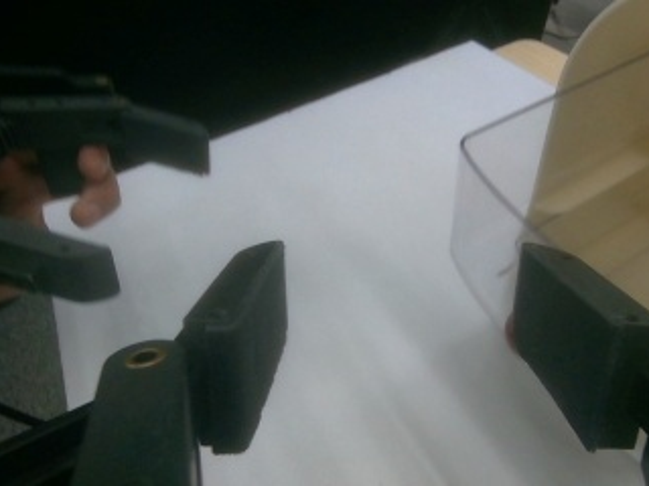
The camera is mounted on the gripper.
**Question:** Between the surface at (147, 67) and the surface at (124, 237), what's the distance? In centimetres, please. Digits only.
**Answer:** 46.6

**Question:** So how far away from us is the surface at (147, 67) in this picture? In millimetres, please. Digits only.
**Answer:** 730

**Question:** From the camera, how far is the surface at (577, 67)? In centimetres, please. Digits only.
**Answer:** 15.2

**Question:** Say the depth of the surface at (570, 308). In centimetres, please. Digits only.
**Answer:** 7.4

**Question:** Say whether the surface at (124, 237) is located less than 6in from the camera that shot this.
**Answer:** No

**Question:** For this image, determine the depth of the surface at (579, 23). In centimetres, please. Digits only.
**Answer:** 180.3

